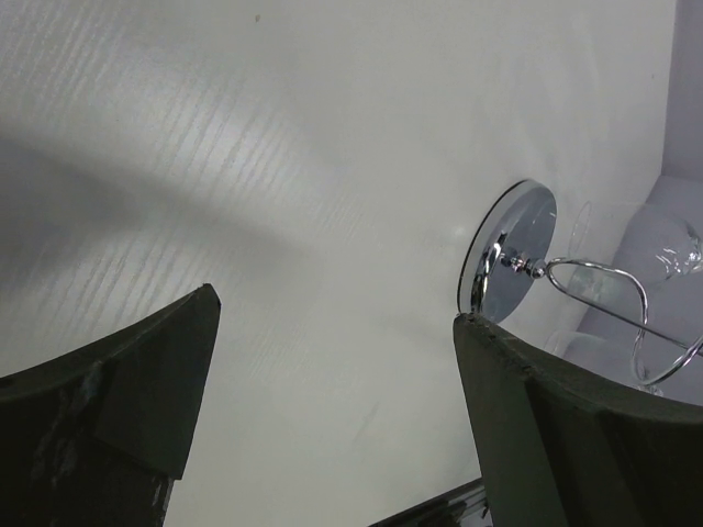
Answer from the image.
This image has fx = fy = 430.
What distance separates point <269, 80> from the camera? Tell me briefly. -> From the lens, point <269, 80> is about 17.5 centimetres away.
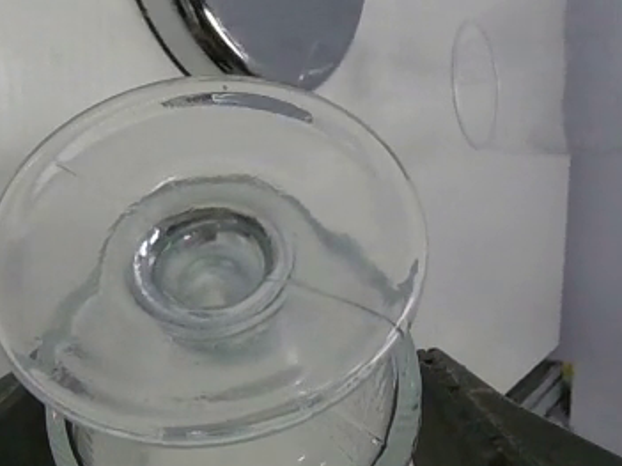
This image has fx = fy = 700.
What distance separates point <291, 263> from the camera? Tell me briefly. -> From the lens, point <291, 263> is about 10.1 centimetres away.
